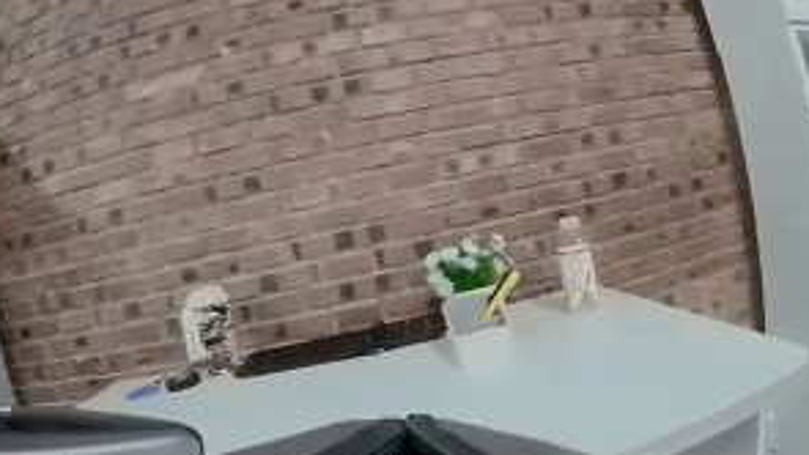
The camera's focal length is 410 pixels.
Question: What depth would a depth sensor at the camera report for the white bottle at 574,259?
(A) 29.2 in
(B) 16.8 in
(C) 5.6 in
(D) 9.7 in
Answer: (A)

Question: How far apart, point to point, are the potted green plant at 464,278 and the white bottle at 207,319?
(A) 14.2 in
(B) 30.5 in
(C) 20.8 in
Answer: (C)

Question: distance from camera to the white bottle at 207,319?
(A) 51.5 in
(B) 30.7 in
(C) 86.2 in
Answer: (B)

